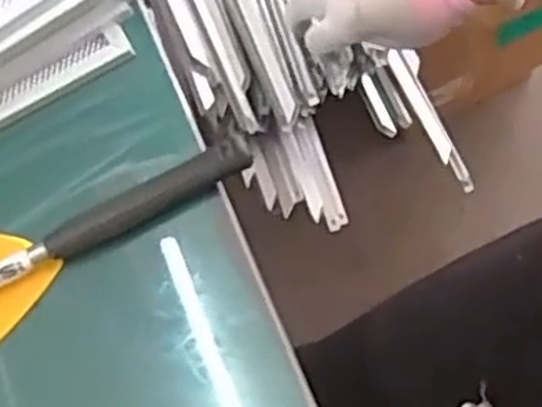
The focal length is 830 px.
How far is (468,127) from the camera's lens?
125.5 cm

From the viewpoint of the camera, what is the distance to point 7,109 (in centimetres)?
59.8

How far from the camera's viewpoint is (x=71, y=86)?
59.5 centimetres

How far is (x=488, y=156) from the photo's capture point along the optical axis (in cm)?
128.1

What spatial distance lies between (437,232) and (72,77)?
81.0 centimetres

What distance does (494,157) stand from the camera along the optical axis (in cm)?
128.3

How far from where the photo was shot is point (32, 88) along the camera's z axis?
594mm

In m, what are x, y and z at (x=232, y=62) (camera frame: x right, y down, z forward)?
(-0.028, -0.113, 0.682)

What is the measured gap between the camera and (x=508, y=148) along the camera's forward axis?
1278 mm

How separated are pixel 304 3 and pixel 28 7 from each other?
0.191 metres

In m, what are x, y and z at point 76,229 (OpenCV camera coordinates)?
(-0.115, 0.016, 0.533)

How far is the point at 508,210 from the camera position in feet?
4.294

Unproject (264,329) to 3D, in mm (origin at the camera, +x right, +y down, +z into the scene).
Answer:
(-6, 183, 1226)

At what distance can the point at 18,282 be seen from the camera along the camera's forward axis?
539 millimetres
